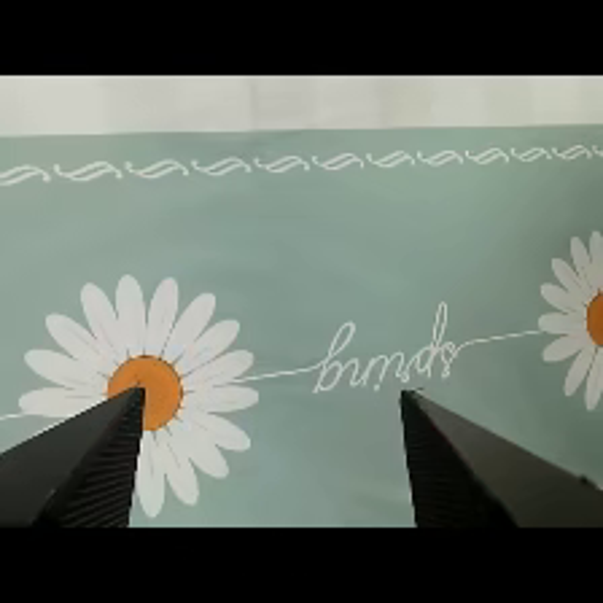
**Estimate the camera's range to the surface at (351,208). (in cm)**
37.2 cm

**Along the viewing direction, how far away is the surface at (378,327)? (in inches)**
14.8 in

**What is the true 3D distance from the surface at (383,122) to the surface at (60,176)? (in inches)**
7.3 in

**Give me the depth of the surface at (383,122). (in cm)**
38.1 cm

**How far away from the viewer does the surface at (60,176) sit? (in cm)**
31.6 cm

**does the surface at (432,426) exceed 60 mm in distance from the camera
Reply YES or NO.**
YES

